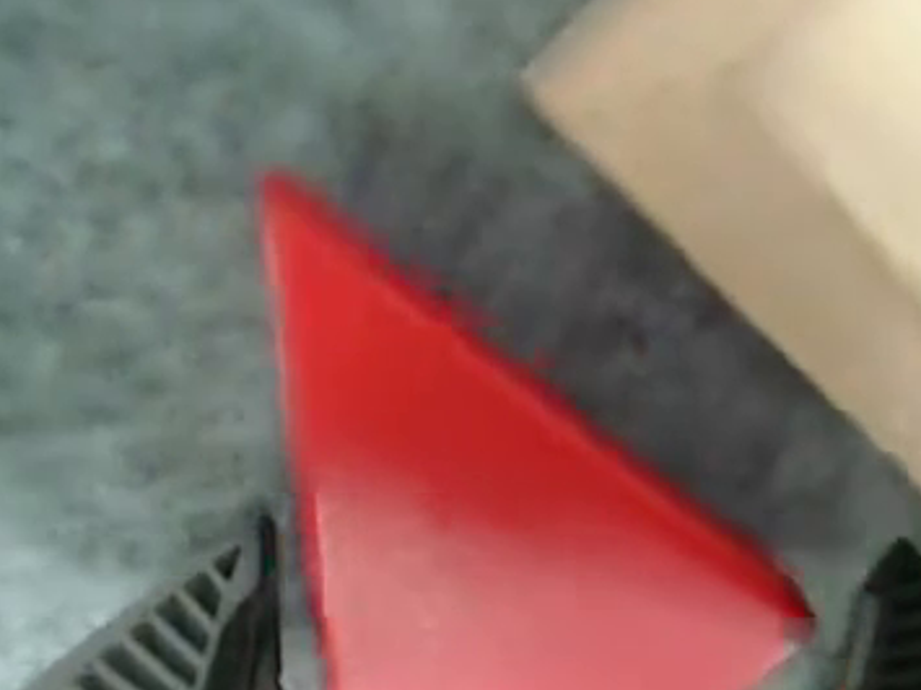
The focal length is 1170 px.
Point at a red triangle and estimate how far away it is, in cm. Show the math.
Position in the image: (491, 621)
Edge pixels: (306, 585), (721, 523)
Size in pixels = sqrt((721 - 306)^2 + (585 - 523)^2) = 420 px
True size ≈ 4.0 cm
Distance = focal length * true size / size in pixels = 1170 * 4.0 / 420 = 11.1 cm
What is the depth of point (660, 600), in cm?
11.4
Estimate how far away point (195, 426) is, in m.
0.12
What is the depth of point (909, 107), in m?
0.11
